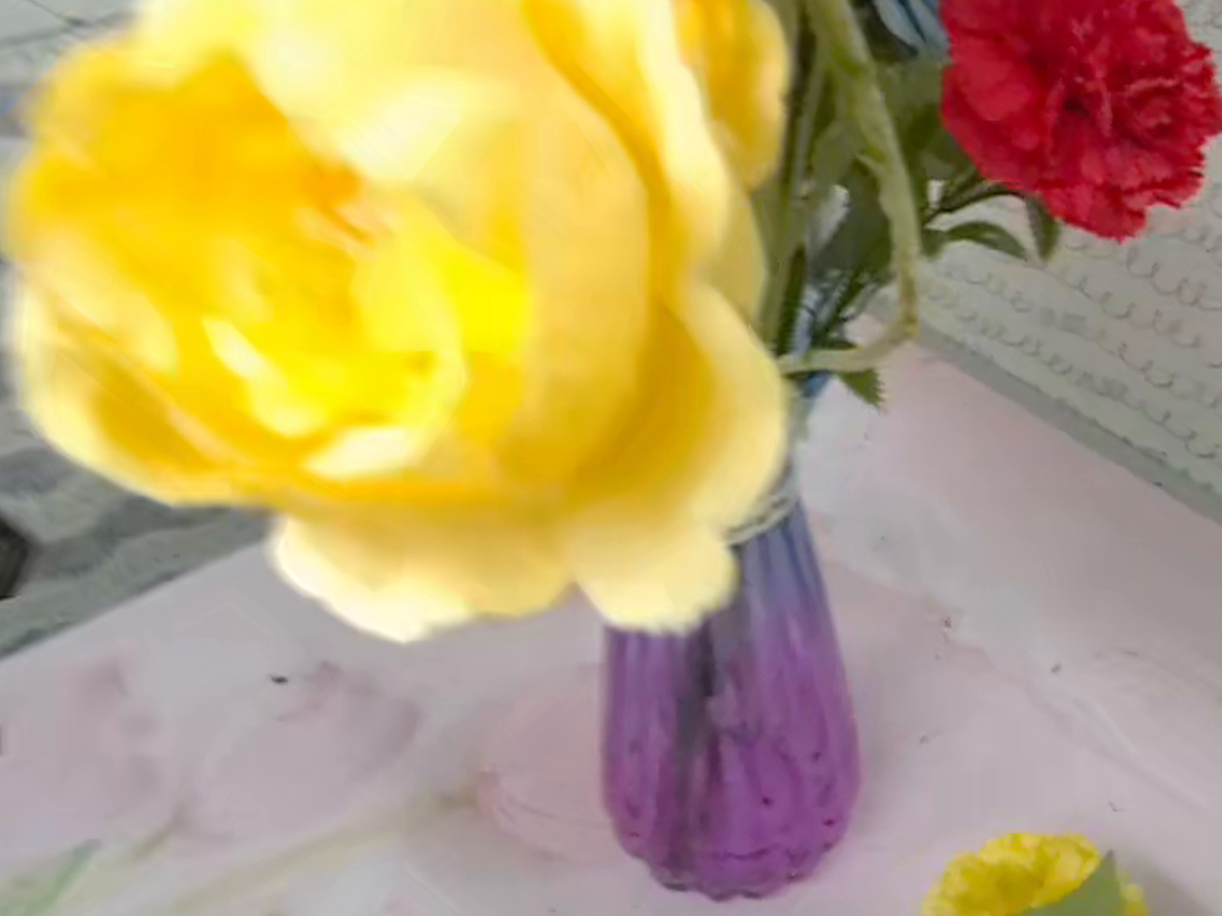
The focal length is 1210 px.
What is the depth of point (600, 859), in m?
0.496
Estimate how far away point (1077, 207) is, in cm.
25.3
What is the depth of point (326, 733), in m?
0.556
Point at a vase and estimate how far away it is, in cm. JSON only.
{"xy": [727, 702], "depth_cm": 42.5}
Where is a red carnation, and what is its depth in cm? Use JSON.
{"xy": [1087, 110], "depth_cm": 25.2}
